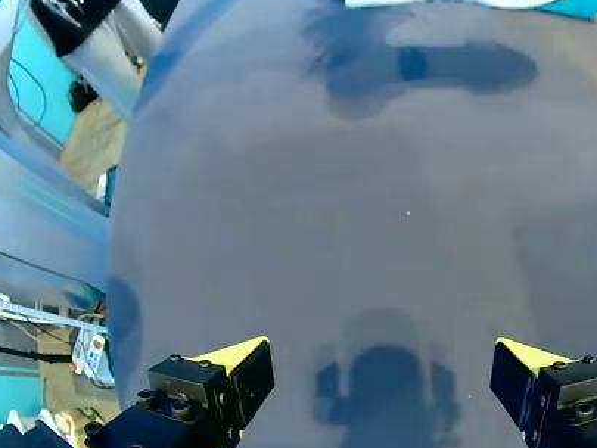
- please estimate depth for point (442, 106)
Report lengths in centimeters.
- 32.6 cm
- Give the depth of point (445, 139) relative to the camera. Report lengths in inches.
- 12.2 in
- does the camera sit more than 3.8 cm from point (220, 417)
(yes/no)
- Yes
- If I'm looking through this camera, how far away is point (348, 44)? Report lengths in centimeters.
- 39.9 cm
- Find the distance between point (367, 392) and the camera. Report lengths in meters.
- 0.249 m
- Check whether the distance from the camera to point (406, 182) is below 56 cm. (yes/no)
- Yes
